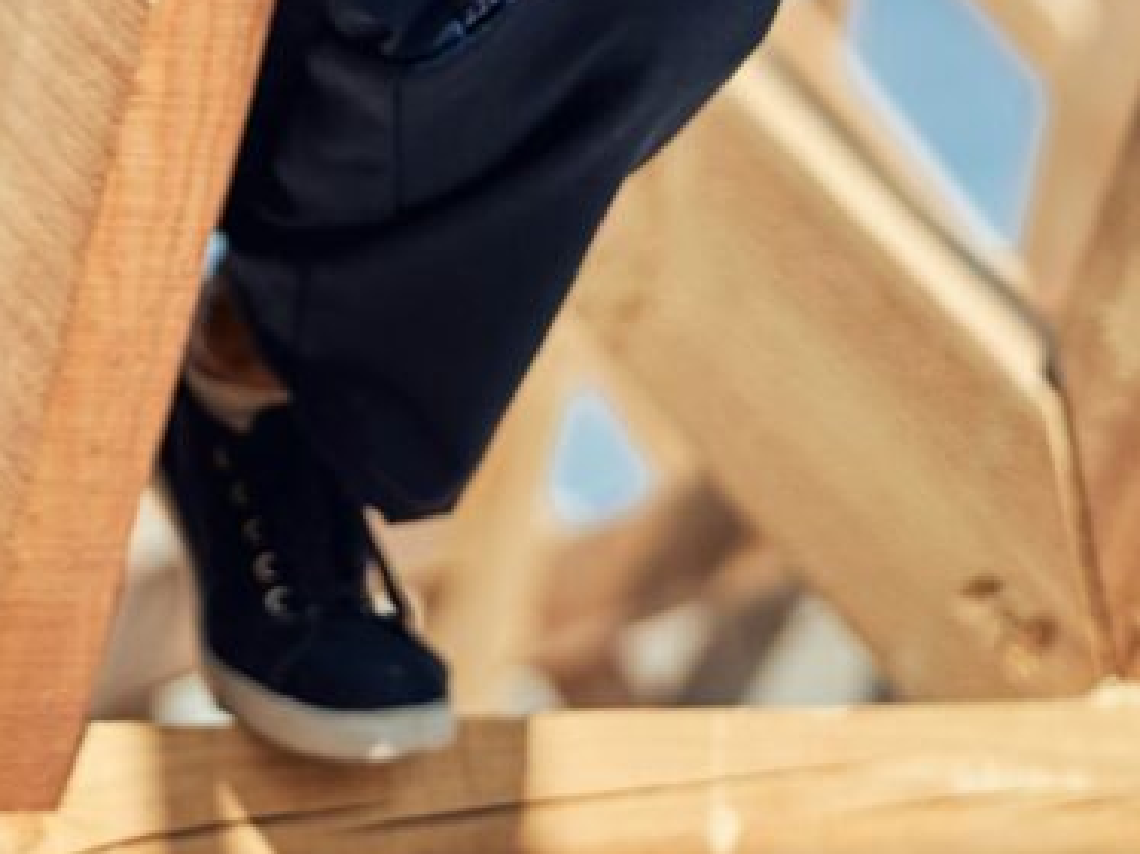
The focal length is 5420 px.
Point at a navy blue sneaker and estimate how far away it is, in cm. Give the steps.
Pixel: (297, 596)
Edges: (184, 388), (385, 757)
Apparent size = sqrt((385 - 184)^2 + (757 - 388)^2) = 420 px
Actual size ≈ 18.9 cm
Distance = focal length * actual size / apparent size = 5420 * 18.9 / 420 = 243.9 cm
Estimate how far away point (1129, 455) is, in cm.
265.4
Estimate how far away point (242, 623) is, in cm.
242.3
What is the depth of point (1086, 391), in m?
2.696
